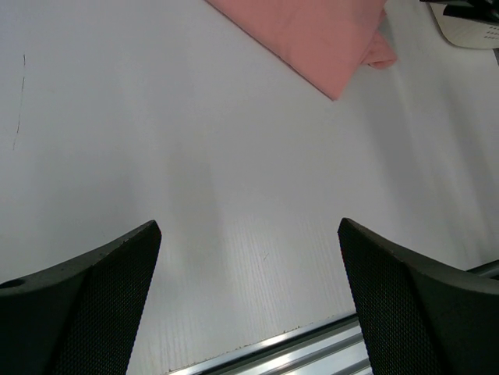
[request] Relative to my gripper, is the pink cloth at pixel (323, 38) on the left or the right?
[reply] right
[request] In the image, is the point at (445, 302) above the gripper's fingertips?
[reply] no
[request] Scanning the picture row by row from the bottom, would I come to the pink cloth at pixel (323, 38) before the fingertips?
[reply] no
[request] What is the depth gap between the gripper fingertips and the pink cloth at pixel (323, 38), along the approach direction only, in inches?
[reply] 13.7
